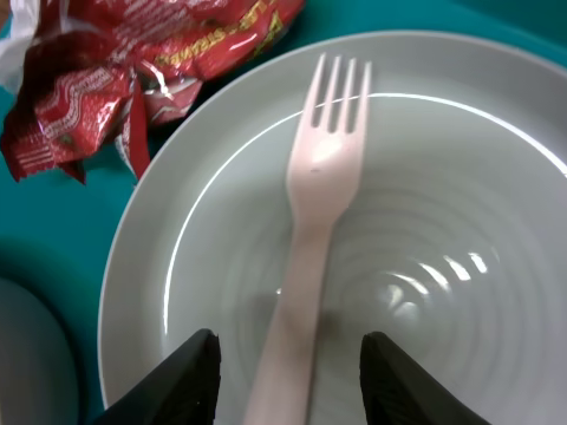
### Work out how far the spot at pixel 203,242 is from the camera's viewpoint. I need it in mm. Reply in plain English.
Maybe 142mm.

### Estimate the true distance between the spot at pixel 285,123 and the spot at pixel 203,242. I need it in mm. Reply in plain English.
I'd say 53mm.

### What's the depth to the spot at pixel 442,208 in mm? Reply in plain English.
131mm from the camera.

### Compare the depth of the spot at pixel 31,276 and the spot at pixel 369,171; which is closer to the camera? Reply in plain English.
I'd say the spot at pixel 369,171.

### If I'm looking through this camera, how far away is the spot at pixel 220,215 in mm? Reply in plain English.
Around 142mm.

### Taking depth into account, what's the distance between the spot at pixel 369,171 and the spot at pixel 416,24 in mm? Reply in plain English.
Around 60mm.

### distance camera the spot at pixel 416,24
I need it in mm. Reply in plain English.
I'd say 142mm.

